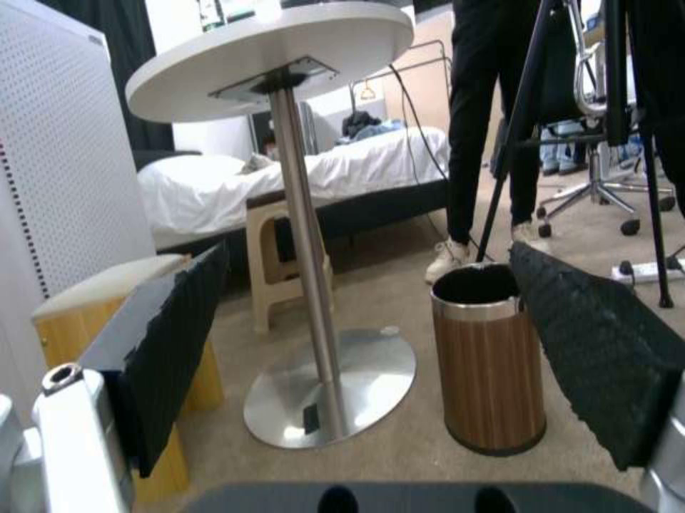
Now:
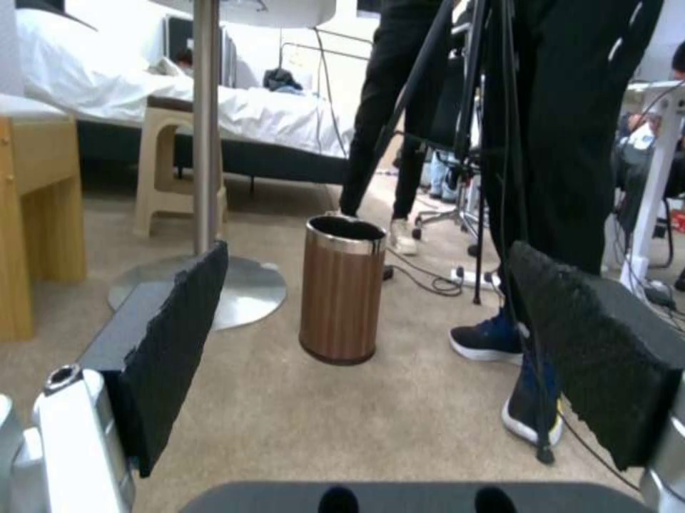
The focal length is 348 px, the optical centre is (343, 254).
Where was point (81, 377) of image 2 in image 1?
on the gripper
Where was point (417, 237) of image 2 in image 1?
[547, 235]
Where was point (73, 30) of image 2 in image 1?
[182, 164]
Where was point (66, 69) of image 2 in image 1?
[181, 200]
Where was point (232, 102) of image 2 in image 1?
[319, 169]
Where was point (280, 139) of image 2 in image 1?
[371, 186]
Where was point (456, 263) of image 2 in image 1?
[611, 253]
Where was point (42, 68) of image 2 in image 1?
[165, 207]
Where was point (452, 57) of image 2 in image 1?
[552, 14]
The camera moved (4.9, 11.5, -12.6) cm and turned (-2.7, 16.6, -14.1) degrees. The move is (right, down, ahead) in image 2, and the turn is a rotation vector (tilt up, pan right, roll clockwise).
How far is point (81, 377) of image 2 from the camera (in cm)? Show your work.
Match in image 1: it moves with the camera, so can't triangulate
Depth by eye: about 7.5 cm
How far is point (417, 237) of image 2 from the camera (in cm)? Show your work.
Match in image 1: (547, 235)
Lens distortion: small
With the camera's turn undone = (547, 235) rotated by (2.7, -16.6, 14.1) degrees = (430, 255)
Disparity in y = 255 - 237 = 18 px
Pixels from centre = 255 - 254 = 1 px
Depth = (focal length * move down - pixels from centre * move ahead) / disparity = (348 * 11.5 - 1 * (-12.6)) / 18 = (4002 - (-12.6)) / 18 = 4014.6 / 18 = 223.0 cm
